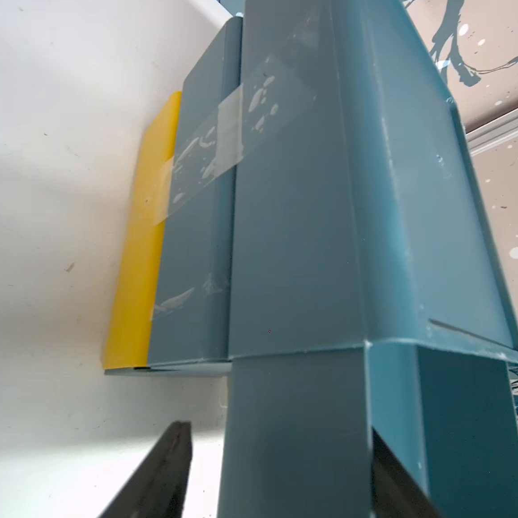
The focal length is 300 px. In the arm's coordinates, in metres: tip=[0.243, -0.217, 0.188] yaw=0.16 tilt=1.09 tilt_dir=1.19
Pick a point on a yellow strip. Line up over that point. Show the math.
Yellow strip: at (127, 348)
Where the gripper would land: (270, 431)
Offset right in the picture: about -0.001 m
Offset up in the picture: about 0.037 m
Picture right, in the arm's axes = (cos(yaw), sin(yaw)) = (cos(0.16), sin(0.16)) = (0.987, 0.159)
Picture up, in the arm's axes = (-sin(yaw), cos(yaw)) = (-0.159, 0.987)
Move = offset right * picture right + offset up * picture up = -0.001 * (0.987, 0.159) + 0.037 * (-0.159, 0.987) = (-0.007, 0.036) m
New position = tip + move = (0.243, -0.217) + (-0.007, 0.036) = (0.236, -0.181) m
Length of the move = sqrt((-0.007)^2 + 0.036^2) = 0.037 m
Already lined up (within 0.02 m)? 0.037 >= 0.02, so no
